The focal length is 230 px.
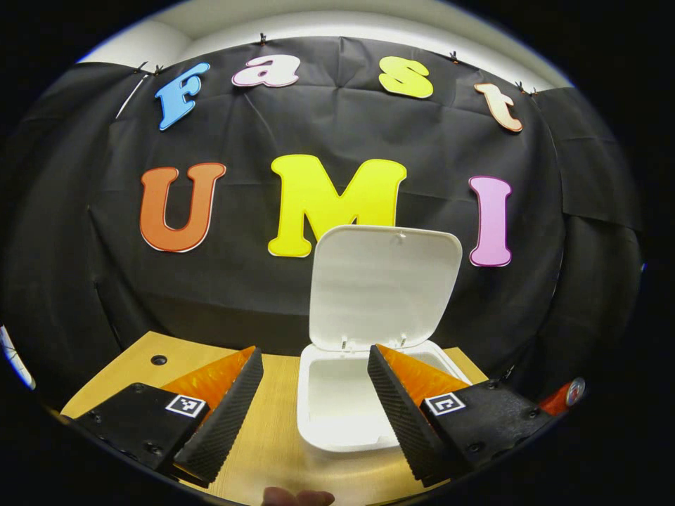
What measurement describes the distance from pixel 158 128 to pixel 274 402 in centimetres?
92.6

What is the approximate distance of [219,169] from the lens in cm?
49.5

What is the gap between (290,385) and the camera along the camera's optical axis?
1.494ft

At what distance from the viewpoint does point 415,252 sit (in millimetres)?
254

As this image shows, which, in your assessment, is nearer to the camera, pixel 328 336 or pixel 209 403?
pixel 209 403

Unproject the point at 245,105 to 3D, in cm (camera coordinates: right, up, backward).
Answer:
(-24.5, 47.6, -46.4)

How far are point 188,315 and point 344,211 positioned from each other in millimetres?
572

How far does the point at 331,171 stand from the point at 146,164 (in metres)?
0.566

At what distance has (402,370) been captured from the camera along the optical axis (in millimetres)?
105

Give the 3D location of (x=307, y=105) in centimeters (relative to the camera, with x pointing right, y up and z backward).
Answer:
(-7.1, 46.2, -48.9)

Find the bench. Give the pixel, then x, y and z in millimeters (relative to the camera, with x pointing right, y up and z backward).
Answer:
(265,422), at (-139, -399, -322)

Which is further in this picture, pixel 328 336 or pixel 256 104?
pixel 256 104

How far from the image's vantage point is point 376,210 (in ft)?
1.879

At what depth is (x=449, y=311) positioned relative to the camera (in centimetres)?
61.0

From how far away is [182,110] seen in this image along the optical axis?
0.428 m

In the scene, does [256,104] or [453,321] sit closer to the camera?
[256,104]

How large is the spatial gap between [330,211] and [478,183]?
449 millimetres

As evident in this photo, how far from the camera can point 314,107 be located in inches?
19.43
